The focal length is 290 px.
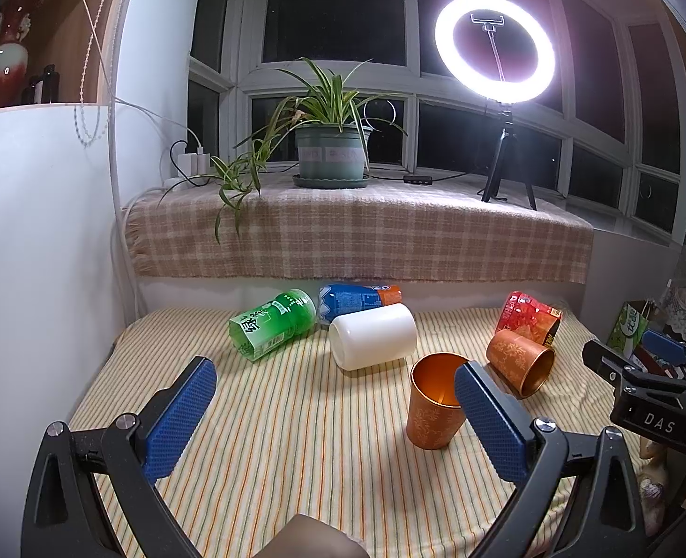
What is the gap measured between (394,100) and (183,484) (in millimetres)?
1313

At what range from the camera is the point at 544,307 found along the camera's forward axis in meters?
0.361

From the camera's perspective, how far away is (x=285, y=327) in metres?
0.382

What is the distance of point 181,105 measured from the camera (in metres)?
0.551

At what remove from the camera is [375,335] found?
339 mm

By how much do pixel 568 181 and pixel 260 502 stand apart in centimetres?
176.5

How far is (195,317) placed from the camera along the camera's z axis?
0.452 meters

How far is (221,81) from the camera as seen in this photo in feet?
2.578

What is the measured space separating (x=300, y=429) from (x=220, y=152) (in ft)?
3.492

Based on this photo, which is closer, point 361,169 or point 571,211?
point 361,169

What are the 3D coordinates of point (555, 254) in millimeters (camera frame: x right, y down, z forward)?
(432, -50, 468)

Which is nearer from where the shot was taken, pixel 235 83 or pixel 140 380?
pixel 140 380

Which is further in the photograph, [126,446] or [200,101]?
[200,101]

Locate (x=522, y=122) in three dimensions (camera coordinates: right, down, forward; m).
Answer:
(0.869, -0.748, 1.035)

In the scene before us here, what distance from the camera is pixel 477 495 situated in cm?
19.3

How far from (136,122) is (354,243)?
19.47 inches

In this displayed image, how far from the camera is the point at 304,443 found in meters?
0.258

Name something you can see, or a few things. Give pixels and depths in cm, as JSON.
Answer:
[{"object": "tipped cup", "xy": [521, 358], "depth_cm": 30.0}]
